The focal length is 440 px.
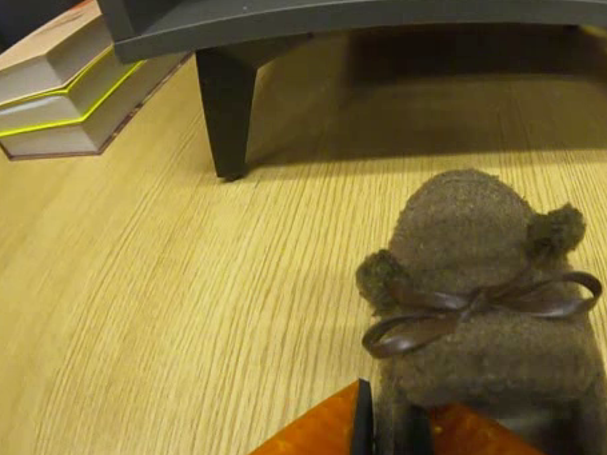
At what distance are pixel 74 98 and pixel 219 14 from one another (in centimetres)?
20.0

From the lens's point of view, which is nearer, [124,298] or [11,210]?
[124,298]

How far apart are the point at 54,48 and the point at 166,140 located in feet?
0.440

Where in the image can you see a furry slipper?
(480, 300)

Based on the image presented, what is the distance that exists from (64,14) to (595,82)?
0.569 m

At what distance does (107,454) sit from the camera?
0.171 meters

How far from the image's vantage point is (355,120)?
30.4cm

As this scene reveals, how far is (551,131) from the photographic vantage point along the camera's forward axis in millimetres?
251

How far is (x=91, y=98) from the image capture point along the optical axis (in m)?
0.330

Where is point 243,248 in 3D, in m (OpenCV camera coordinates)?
(-0.034, 0.014, 0.242)

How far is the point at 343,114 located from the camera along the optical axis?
31.4cm

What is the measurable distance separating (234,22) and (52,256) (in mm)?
220

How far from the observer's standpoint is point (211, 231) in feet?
0.843

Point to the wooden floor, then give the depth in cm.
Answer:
[119, 300], 23.6 cm

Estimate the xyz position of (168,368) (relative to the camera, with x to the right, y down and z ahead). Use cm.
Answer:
(-6.9, 7.9, 19.9)

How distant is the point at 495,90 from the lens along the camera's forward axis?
297 mm

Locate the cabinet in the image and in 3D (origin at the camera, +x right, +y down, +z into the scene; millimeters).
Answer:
(426, 0), at (48, -111, 157)

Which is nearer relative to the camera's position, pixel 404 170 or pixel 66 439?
pixel 66 439

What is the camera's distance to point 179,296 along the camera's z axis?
228 millimetres

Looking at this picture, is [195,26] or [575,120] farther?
[575,120]
